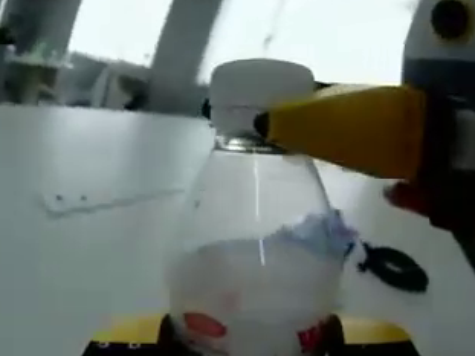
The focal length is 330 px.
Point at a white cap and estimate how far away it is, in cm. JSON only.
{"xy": [245, 86], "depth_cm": 8.8}
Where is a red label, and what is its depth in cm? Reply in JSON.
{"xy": [200, 323], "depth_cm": 8.7}
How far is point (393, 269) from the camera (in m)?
0.446
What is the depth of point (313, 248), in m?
0.086
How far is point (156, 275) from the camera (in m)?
0.288
